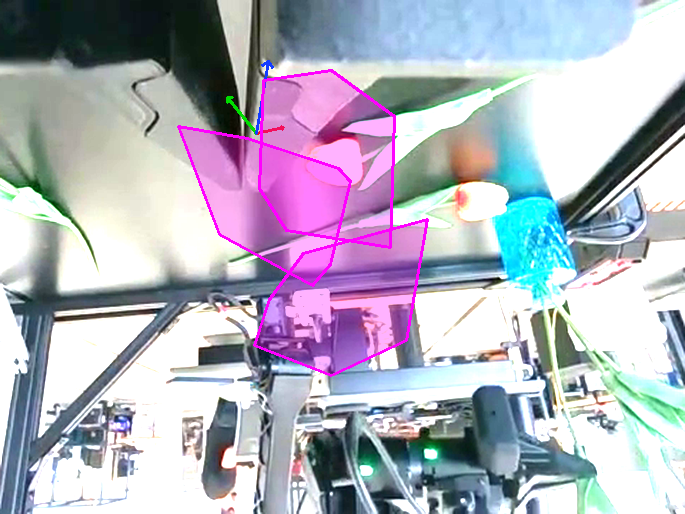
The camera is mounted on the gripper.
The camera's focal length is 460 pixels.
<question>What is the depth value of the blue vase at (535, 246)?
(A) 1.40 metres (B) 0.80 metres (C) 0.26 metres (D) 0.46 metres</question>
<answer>D</answer>
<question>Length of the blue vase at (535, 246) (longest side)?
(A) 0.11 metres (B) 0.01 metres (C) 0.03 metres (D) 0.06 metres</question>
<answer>A</answer>
